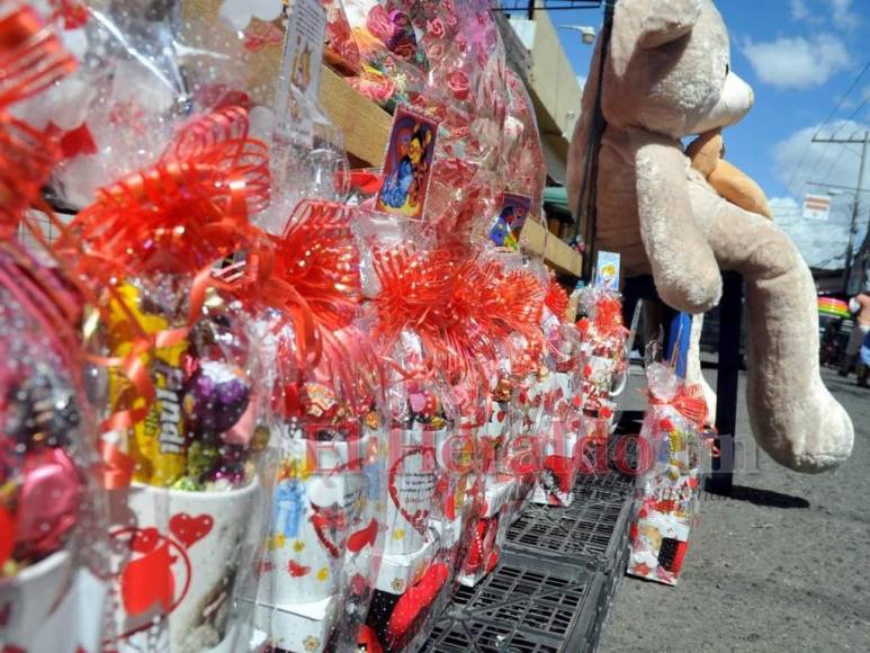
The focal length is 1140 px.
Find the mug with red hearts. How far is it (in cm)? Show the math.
Position in the image: (181, 566)
Endpoints: (159, 650), (204, 492)
Size in pixels = √((204 − 159)² + (650 − 492)²) = 164 px
Real size ≈ 8.0 cm
Distance = focal length × real size / size in pixels = 1140 × 8.0 / 164 = 55.6 cm
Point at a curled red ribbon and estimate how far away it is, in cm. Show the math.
Position in the image: (171, 232)
Endpoints: (107, 482), (235, 107)
Size in pixels = √((235 − 107)² + (482 − 107)²) = 396 px
Real size ≈ 19.4 cm
Distance = focal length × real size / size in pixels = 1140 × 19.4 / 396 = 55.8 cm
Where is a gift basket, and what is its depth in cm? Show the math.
Position in the image: (180, 386)
Endpoints: (180, 130), (180, 647)
Size in pixels = 647 − 130 = 517 px
Real size ≈ 25.2 cm
Distance = focal length × real size / size in pixels = 1140 × 25.2 / 517 = 55.6 cm
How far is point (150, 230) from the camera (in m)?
0.554
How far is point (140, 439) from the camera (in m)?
0.540
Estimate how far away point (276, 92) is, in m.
0.640
